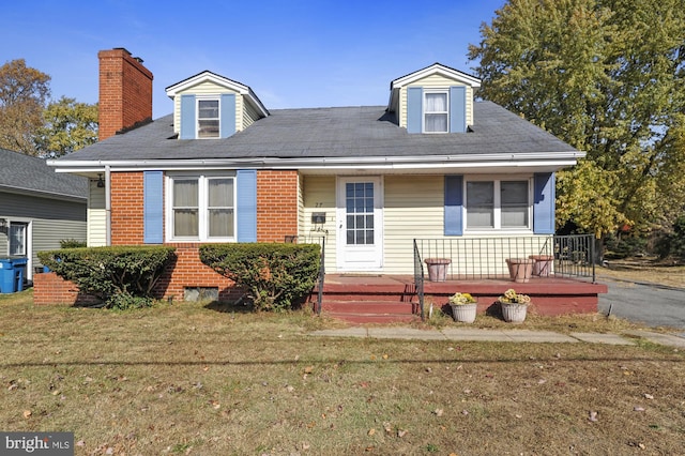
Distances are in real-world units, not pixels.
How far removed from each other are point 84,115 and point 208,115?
26.0 m

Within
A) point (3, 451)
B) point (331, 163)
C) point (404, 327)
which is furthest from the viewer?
point (331, 163)

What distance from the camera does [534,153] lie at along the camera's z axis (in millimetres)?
7824

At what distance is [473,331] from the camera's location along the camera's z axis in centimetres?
626

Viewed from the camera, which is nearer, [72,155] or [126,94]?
[72,155]

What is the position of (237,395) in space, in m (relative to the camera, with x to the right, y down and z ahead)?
(-1.02, 1.62, 3.78)

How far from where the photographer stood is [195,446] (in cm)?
290

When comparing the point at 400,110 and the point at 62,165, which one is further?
the point at 400,110

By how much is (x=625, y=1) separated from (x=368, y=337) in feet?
68.3

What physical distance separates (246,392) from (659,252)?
28382mm

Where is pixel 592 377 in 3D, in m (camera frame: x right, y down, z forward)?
(2.72, 1.63, 4.26)

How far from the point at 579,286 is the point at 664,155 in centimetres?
1475

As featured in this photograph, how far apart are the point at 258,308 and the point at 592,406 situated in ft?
17.2

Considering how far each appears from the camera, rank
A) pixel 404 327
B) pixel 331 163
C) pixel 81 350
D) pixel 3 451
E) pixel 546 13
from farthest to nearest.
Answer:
pixel 546 13
pixel 331 163
pixel 404 327
pixel 81 350
pixel 3 451

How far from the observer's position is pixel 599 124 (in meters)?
18.1

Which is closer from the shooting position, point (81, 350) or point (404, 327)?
point (81, 350)

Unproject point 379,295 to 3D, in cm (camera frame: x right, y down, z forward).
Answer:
(68, 126, 725)

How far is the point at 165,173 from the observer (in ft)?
27.9

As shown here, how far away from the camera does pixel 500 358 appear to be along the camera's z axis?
490 cm

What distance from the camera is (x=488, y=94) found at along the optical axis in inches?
793

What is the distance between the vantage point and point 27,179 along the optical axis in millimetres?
13516

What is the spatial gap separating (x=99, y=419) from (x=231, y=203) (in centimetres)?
568

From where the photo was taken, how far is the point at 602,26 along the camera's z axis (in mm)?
17797
